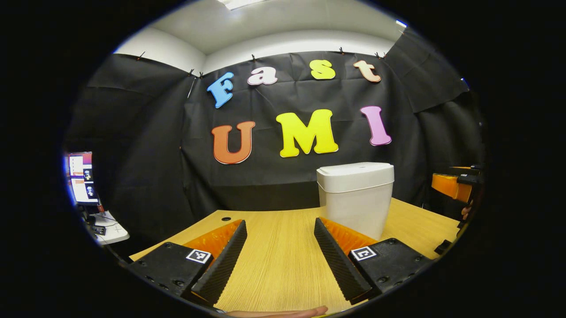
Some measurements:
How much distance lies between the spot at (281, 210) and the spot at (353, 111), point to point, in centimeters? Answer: approximately 78.1 centimeters
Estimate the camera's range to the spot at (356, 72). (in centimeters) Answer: approximately 71.1 centimeters
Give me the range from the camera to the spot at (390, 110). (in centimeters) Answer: approximately 66.7 centimeters
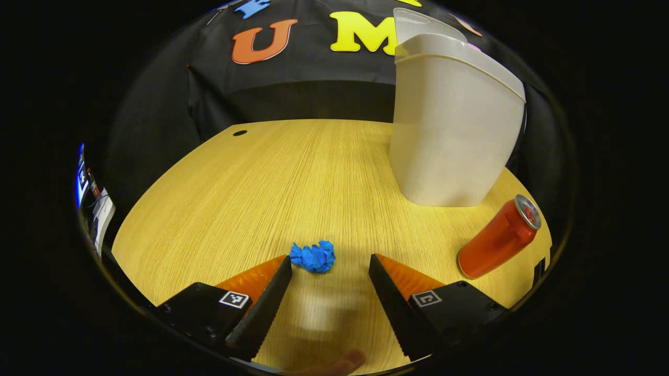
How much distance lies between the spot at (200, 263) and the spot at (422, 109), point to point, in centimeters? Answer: approximately 32.3 centimeters
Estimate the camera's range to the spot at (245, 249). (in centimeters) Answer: approximately 15.7 centimeters
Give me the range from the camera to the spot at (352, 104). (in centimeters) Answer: approximately 51.8 centimeters
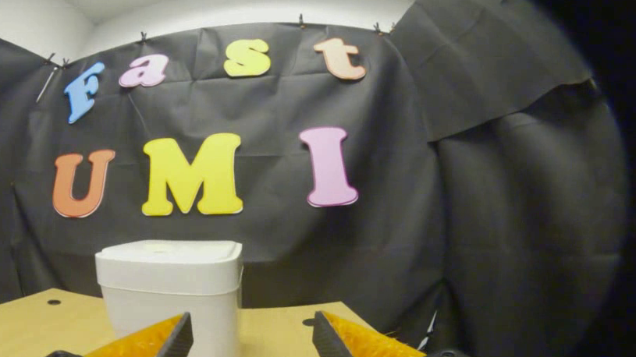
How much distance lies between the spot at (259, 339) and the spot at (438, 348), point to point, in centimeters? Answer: approximately 80.6 centimeters
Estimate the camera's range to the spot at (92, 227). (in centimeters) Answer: approximately 59.7 centimeters
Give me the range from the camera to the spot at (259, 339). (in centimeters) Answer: approximately 47.8 centimeters
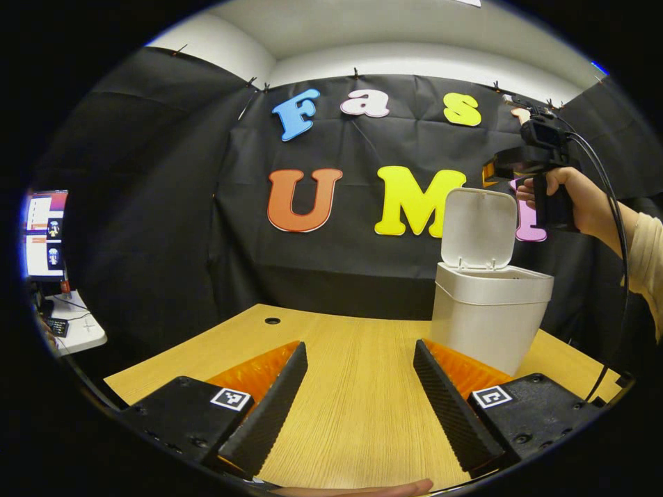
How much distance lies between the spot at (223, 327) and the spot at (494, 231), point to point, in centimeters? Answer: approximately 71.9 centimeters
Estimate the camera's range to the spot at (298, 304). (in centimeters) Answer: approximately 78.2 centimeters
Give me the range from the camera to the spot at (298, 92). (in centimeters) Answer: approximately 78.1 centimeters
